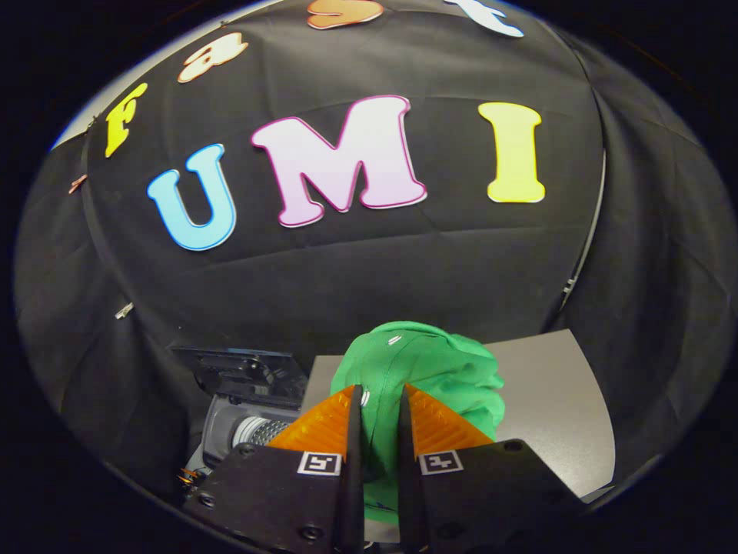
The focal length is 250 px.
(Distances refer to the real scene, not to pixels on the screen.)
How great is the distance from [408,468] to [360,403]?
5.8cm

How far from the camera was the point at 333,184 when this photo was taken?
525mm

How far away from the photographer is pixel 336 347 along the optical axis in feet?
2.765

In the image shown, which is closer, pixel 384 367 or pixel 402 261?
pixel 384 367

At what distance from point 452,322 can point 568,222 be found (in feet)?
1.640

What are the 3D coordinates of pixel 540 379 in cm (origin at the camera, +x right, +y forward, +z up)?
(20.6, 22.9, -14.1)

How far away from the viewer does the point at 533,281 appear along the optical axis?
638 mm

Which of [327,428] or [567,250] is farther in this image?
[567,250]

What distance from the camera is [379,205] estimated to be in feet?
1.794

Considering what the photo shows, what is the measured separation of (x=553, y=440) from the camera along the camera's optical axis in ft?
0.509

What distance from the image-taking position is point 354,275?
663 millimetres

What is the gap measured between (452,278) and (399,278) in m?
0.144

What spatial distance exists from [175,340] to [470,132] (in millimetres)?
1397

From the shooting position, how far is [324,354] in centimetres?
87.2

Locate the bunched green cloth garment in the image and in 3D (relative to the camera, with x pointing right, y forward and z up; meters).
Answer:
(433,377), at (0.036, 0.129, -0.065)

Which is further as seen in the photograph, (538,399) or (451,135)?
(451,135)

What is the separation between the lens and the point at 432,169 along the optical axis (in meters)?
0.485

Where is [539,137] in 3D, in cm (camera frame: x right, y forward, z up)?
(37.6, 38.4, 37.3)
